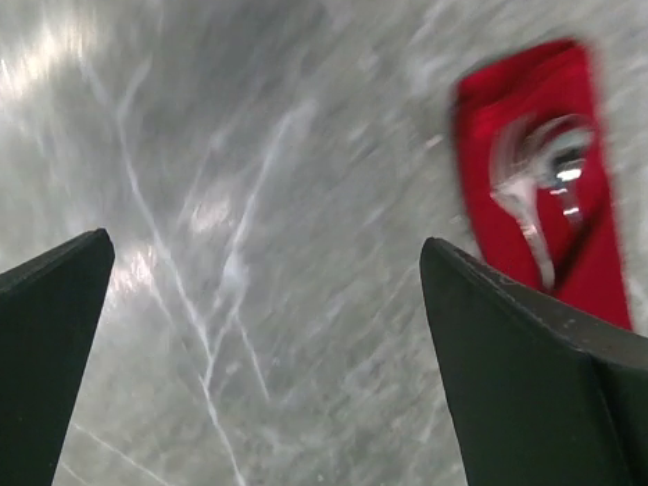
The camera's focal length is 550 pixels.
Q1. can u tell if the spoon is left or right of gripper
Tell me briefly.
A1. It's right for the spoon.

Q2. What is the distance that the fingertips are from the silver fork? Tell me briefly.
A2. Distance is 18.6 cm.

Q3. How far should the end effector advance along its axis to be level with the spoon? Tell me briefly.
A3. Around 11.6 cm forward.

